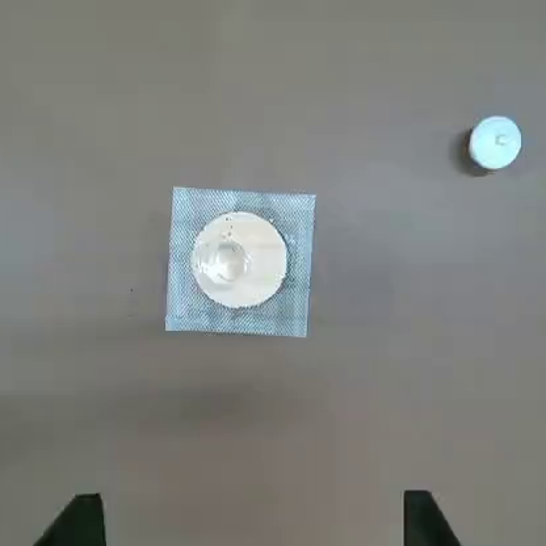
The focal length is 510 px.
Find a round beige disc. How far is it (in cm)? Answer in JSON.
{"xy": [239, 256], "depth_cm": 43.8}
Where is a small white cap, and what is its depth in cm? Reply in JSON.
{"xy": [496, 137], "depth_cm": 51.7}
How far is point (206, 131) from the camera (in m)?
0.557
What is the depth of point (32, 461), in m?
0.608
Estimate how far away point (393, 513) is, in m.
0.597
